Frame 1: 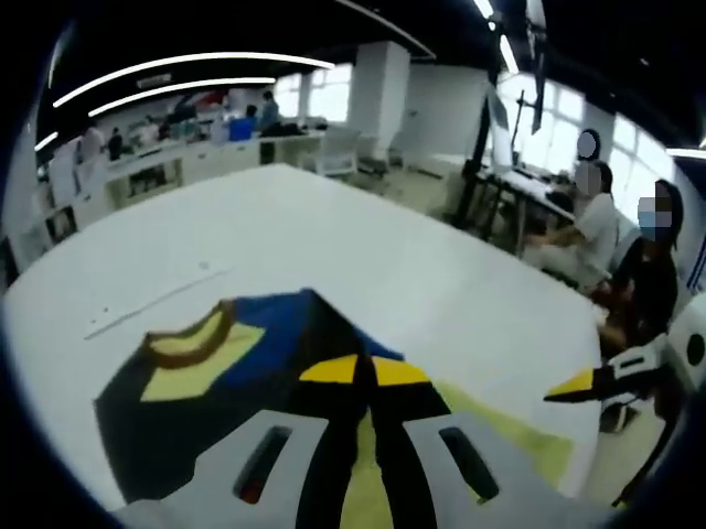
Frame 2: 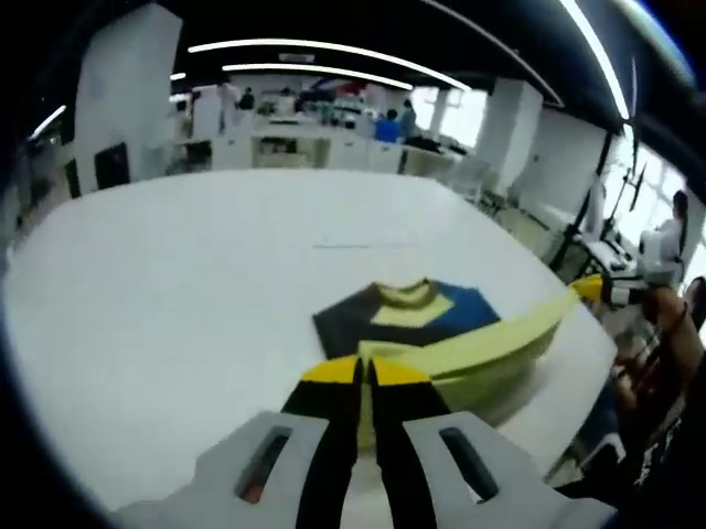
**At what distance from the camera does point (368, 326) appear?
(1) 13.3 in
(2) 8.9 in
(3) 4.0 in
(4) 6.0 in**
1

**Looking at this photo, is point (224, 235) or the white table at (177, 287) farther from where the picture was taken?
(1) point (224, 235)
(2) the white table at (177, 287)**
1

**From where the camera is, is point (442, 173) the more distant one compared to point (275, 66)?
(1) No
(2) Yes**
1

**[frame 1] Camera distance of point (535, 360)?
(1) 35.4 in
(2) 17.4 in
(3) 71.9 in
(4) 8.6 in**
4

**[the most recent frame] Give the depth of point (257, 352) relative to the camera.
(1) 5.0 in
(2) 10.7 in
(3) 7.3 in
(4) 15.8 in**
2

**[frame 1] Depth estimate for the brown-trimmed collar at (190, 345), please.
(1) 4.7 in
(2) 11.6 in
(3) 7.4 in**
3

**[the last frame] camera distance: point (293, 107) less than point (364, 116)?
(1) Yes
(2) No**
2

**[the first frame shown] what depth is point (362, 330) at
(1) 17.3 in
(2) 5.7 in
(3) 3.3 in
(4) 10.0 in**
4

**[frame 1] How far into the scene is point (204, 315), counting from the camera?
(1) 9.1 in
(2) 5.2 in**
1

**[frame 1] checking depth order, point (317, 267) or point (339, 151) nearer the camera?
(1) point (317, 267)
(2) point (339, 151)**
1

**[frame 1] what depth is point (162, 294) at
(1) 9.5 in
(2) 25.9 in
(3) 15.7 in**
1

